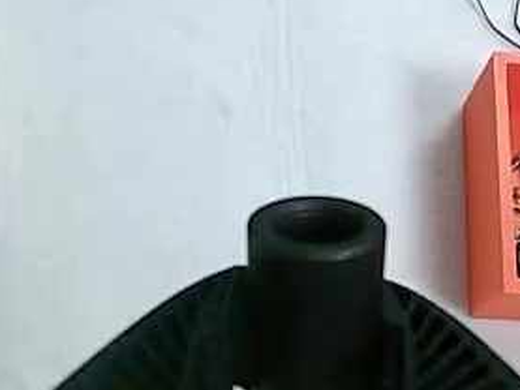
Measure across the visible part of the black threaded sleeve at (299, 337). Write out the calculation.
Physical size ≈ 2.3 cm
Endpoints: (242, 338), (387, 336)
Size in pixels = √((387 − 242)² + (338 − 336)²) = 145 px
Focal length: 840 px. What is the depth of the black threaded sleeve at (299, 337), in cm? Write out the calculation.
Depth = focal length × physical size ÷ size in pixels = 840 × 2.3 ÷ 145 = 13.3 cm
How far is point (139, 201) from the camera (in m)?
0.364
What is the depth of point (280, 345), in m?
0.128
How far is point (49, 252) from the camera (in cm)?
35.2
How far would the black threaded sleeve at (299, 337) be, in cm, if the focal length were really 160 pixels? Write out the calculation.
Depth = focal length × physical size ÷ size in pixels = 160 × 2.3 ÷ 145 = 2.5 cm
